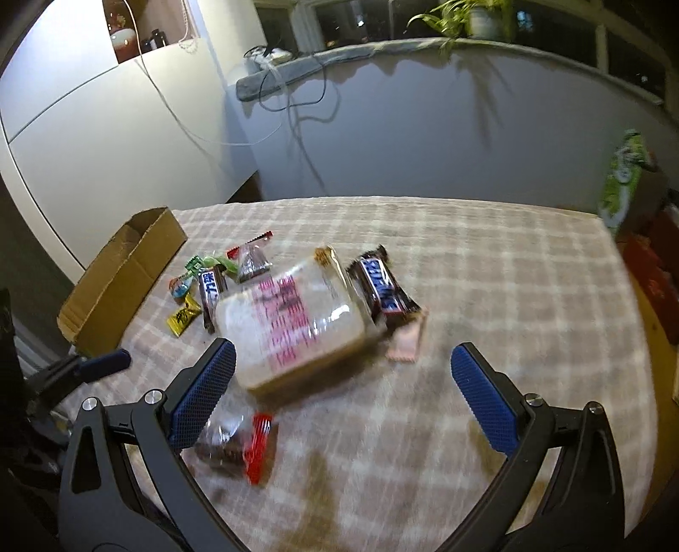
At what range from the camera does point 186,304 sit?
25.7cm

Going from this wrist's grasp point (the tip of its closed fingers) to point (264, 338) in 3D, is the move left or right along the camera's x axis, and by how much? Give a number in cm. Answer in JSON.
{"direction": "left", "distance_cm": 5.4}

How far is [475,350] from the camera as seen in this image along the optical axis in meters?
0.094

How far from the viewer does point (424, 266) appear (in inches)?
9.14

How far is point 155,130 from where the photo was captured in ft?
1.445

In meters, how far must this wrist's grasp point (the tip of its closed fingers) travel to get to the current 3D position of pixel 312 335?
0.038

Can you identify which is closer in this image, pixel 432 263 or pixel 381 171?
pixel 432 263

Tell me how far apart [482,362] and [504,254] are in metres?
0.174

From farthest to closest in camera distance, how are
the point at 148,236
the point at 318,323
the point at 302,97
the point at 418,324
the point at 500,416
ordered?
the point at 302,97 → the point at 148,236 → the point at 418,324 → the point at 318,323 → the point at 500,416

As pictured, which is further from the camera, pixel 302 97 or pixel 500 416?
pixel 302 97

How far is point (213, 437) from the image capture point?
0.157 m

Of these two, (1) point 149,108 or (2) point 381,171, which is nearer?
(1) point 149,108

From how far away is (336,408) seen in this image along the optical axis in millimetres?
163

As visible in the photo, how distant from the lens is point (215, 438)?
0.509 feet

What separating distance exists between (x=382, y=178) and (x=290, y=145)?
0.296 metres

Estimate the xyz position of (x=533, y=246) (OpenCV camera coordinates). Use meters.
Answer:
(0.197, -0.021, 0.212)

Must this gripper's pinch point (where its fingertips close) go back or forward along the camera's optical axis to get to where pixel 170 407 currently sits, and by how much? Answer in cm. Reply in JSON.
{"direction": "back", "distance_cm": 7.0}

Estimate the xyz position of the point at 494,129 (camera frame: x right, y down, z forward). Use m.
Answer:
(0.381, -0.340, 0.498)

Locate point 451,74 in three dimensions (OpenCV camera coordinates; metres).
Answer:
(0.256, -0.444, 0.440)

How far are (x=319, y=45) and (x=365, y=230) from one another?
132.7 cm

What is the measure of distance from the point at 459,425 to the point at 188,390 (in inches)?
6.09

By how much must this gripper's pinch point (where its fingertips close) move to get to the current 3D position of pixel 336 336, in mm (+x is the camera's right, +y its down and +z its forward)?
(-4, 8, 34)

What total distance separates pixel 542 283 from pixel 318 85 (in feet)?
2.173

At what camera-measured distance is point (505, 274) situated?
0.202 meters

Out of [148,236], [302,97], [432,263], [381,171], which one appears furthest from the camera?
[381,171]

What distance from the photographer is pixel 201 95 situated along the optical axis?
538 mm

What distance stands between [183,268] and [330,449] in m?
0.304
